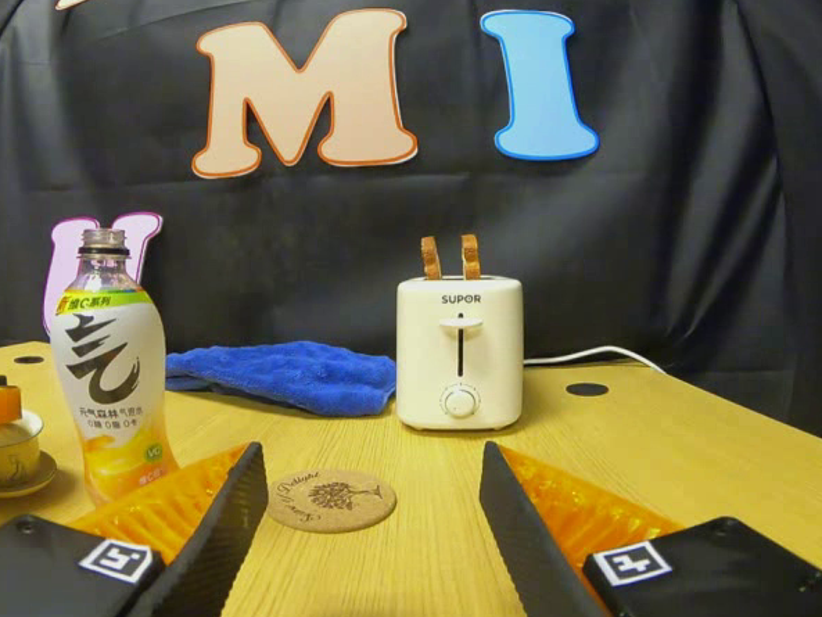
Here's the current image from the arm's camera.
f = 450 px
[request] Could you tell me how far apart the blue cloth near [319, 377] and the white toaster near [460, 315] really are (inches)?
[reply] It's about 8.8 in.
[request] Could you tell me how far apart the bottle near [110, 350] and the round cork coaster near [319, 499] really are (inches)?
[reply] It's about 7.6 in.
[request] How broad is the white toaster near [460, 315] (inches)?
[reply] Close to 4.9 in.
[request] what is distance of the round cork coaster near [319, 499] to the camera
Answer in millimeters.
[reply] Maybe 281 mm.
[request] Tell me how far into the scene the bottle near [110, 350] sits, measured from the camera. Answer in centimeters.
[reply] About 19.5 cm.
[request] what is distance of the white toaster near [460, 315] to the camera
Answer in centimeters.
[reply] That's 41.4 cm.
